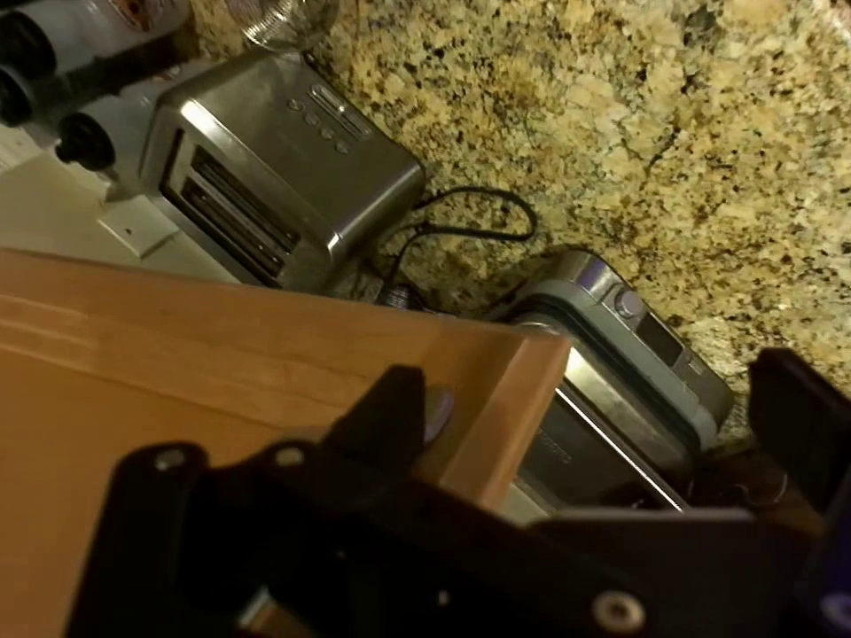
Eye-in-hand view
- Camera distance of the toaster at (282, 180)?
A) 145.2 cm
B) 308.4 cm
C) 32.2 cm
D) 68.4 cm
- D)
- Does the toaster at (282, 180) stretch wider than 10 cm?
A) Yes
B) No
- A)
